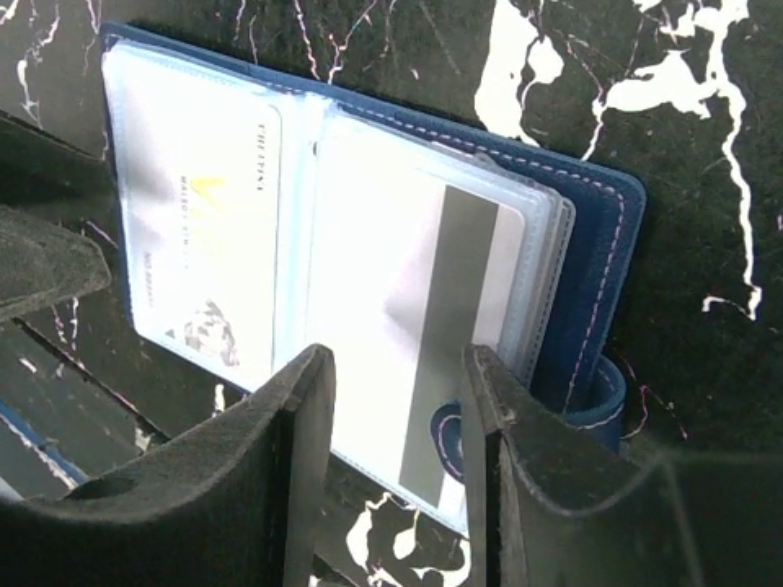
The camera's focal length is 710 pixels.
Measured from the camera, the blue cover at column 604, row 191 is 14.0 cm away.
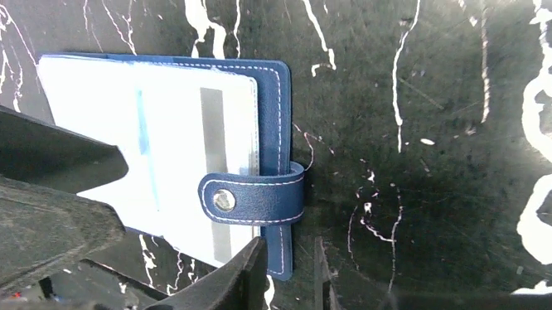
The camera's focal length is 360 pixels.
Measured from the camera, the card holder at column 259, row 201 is 14.2 cm away.
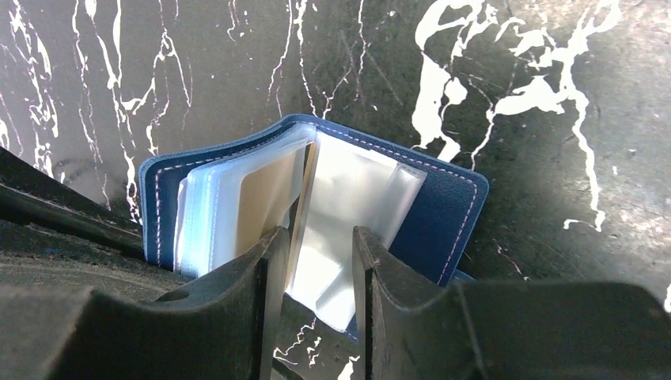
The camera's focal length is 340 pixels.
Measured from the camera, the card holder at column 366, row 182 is 13.9 cm away.
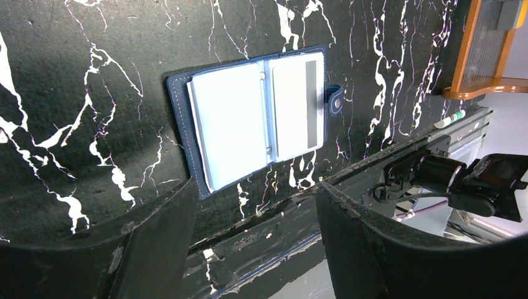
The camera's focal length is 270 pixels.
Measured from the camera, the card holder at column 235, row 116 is 22.1 cm away.
